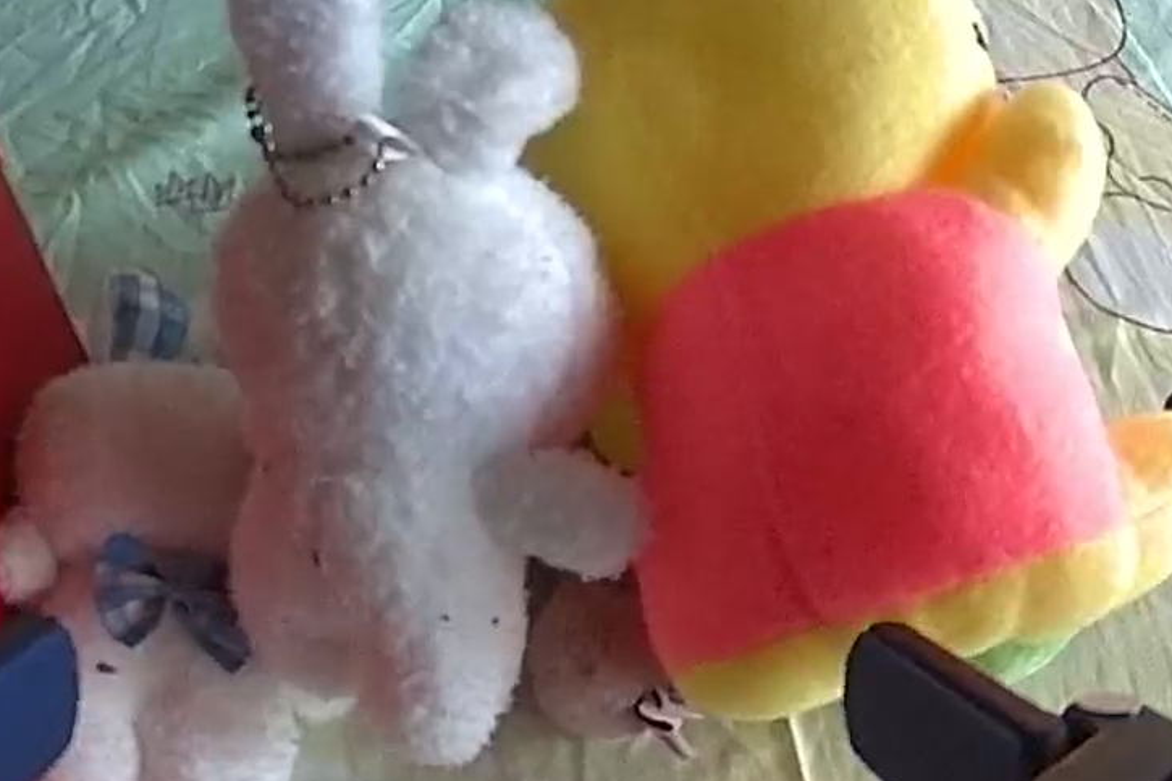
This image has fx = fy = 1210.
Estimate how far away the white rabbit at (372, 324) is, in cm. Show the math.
True size ≈ 7.4 cm
Opposite edges: (220, 334), (614, 310)
Size in the image = √((614 - 220)² + (334 - 310)²) = 395 px
Depth = focal length · true size / size in the image = 1210 · 7.4 / 395 = 22.7 cm
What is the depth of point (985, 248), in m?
0.202
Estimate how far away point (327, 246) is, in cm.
20.6
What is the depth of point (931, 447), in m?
0.191
